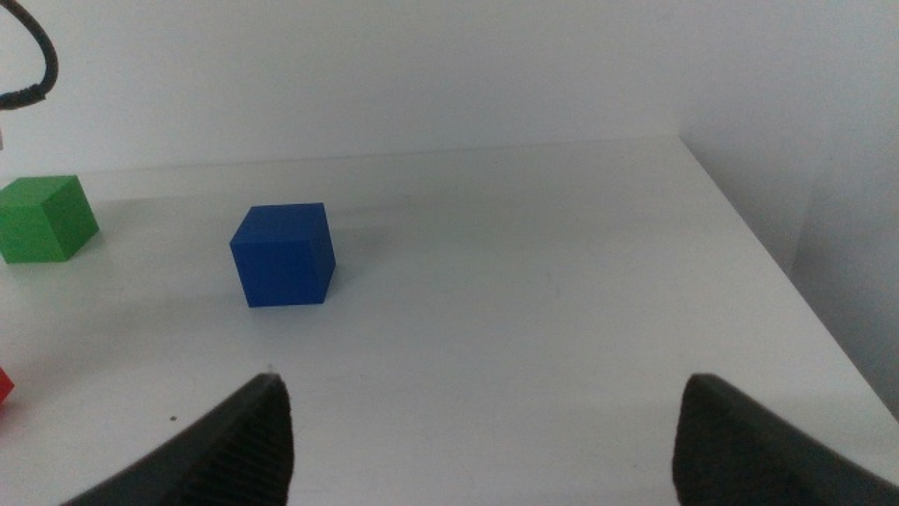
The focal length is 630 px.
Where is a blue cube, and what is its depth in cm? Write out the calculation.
Location: (283, 250)
Opposite edges: (280, 206), (285, 304)
Span in the image = sqrt((285 - 280)^2 + (304 - 206)^2) = 98 px
Physical span: about 6.8 cm
Depth = focal length * physical span / span in the image = 630 * 6.8 / 98 = 43.7 cm
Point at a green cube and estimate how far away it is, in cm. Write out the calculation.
Location: (48, 224)
Opposite edges: (49, 177), (49, 260)
Span in the image = 260 - 177 = 83 px
Physical span: about 6.8 cm
Depth = focal length * physical span / span in the image = 630 * 6.8 / 83 = 51.6 cm
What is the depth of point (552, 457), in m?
0.30
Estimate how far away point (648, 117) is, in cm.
61.5
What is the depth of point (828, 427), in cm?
30.6
